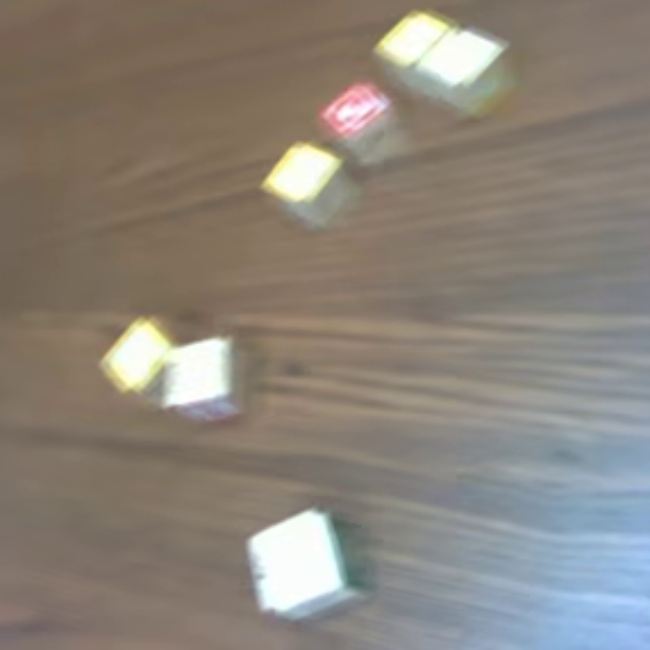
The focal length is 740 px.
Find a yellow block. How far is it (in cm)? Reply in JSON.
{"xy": [414, 35], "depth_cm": 41.2}
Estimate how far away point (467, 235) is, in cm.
36.8
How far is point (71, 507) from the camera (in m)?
0.392
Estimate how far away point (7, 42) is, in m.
0.694
